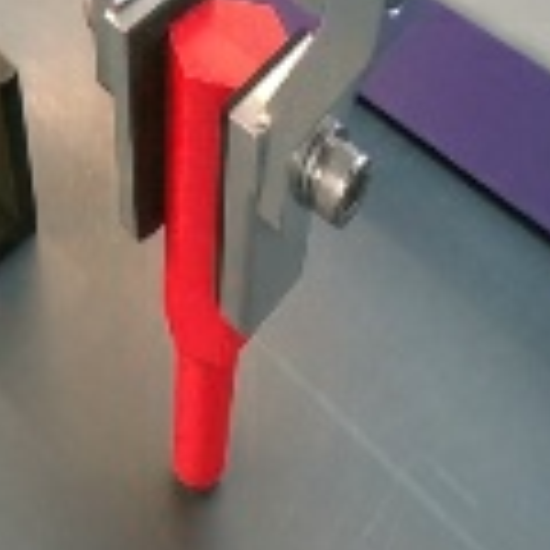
The distance from the camera to the spot at pixel (171, 258) comes out to 15.6 cm.
In this image, the depth of the spot at pixel (410, 167) is roughly 27.7 cm.
The distance from the camera to the spot at pixel (341, 387) is 22.3 cm.
From the look of it, the spot at pixel (529, 350) is 24.1 cm from the camera.
